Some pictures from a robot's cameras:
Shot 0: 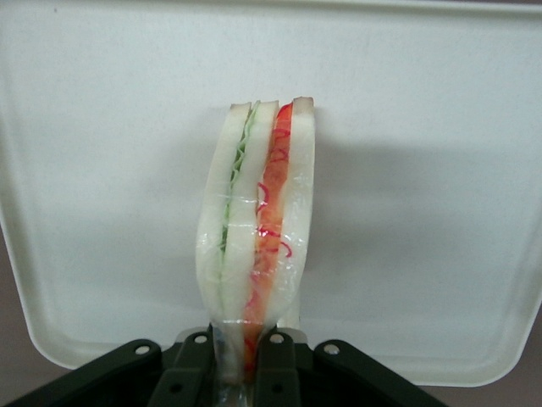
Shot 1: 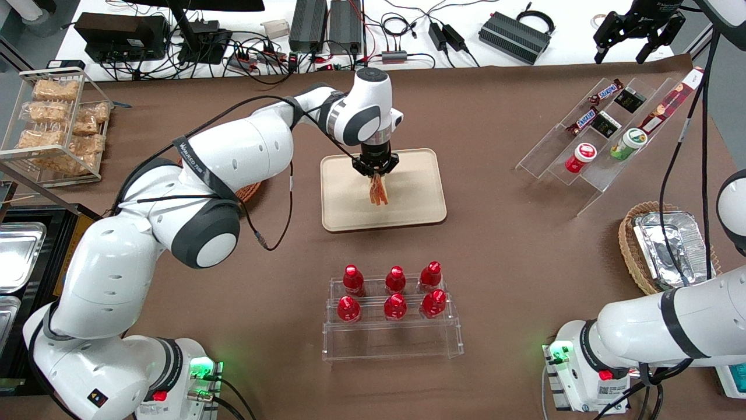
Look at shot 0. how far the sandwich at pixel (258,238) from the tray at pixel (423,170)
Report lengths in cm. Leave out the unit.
14.0
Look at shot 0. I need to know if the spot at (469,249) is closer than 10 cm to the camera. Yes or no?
No.
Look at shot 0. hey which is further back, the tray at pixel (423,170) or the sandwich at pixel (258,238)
tray
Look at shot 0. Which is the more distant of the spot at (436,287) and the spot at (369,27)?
spot at (436,287)
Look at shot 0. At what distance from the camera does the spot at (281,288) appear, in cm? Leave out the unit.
12.4
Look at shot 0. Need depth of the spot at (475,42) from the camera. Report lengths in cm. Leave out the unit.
18.8
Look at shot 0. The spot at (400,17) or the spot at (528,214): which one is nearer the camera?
spot at (400,17)
